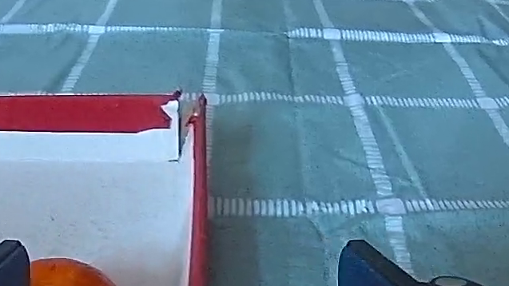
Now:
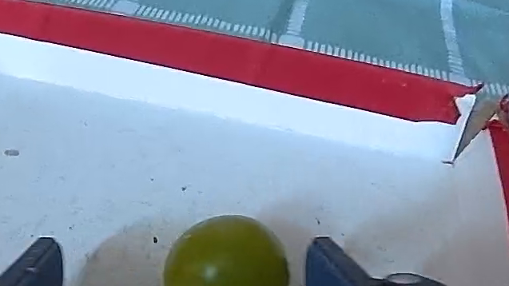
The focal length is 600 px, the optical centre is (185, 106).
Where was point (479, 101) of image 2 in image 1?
[181, 104]
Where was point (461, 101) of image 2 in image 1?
[166, 107]
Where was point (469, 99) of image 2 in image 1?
[172, 105]
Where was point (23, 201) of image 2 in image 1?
out of view
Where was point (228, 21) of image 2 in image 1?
[15, 91]
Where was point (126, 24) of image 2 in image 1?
out of view
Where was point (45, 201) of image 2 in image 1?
out of view
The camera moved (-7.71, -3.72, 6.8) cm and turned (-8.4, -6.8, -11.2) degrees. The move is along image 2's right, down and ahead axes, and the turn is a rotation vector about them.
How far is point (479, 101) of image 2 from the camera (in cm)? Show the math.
In image 1: (181, 104)
Lens distortion: too large to triangulate
Estimated depth: about 21.1 cm
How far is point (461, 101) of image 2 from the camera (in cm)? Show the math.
In image 1: (166, 107)
Lens distortion: too large to triangulate
Estimated depth: about 21.3 cm
